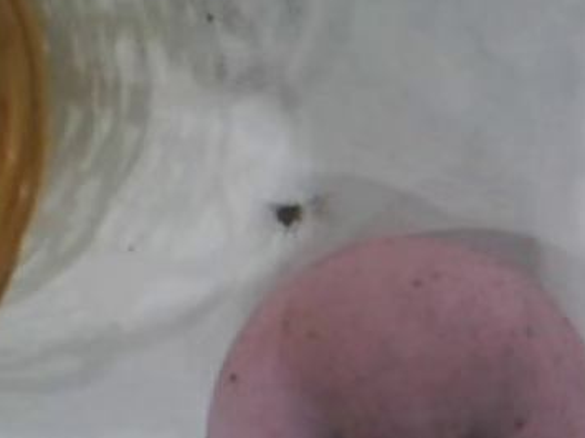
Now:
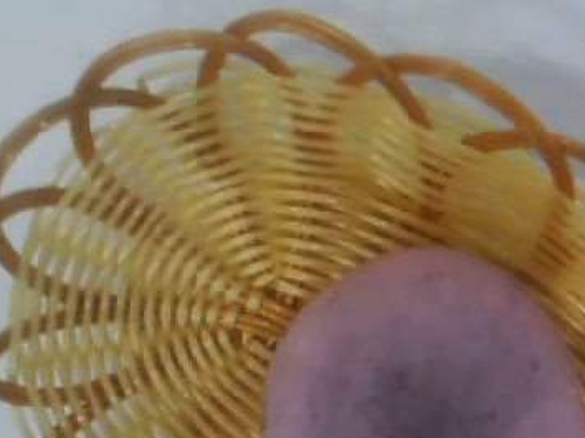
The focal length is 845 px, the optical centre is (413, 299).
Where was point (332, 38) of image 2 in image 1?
out of view
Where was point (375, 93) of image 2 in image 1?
out of view
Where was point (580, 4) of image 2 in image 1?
out of view
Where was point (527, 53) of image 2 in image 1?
out of view
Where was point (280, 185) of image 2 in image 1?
out of view
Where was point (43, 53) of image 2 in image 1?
out of view
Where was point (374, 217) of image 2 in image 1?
out of view
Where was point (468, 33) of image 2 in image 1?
out of view
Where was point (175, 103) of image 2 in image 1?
out of view
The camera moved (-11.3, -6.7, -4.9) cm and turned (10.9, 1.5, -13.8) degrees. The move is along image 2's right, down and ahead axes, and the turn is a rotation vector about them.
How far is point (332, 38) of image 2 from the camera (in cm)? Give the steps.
In image 1: out of view, so can't triangulate
Depth ≈ 15.7 cm
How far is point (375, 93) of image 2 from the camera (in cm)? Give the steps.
In image 1: out of view, so can't triangulate
Depth ≈ 16.2 cm
